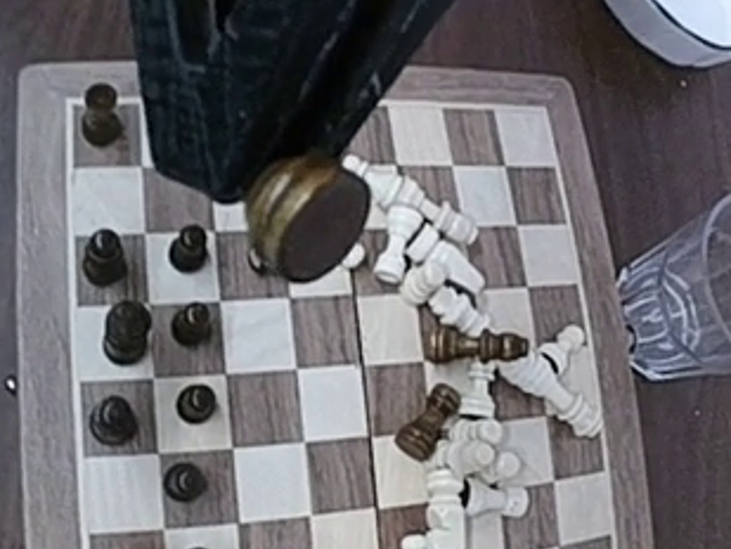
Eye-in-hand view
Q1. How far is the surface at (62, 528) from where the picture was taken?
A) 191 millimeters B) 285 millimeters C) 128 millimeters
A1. B) 285 millimeters

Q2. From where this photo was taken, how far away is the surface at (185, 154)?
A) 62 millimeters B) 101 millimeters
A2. B) 101 millimeters

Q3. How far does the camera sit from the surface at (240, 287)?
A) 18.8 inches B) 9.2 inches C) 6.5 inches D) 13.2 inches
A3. D) 13.2 inches

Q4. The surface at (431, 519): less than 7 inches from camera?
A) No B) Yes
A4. A) No

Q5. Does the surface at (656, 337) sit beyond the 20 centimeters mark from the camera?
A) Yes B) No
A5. A) Yes

